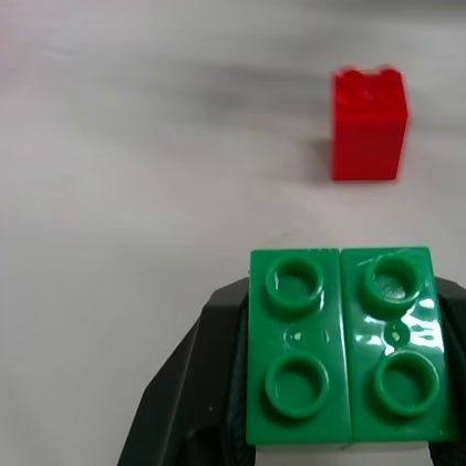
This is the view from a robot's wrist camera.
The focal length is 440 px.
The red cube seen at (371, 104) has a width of 2.9 centimetres.
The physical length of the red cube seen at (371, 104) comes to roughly 4.6 centimetres.
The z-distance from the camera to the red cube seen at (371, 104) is 17.5 centimetres.
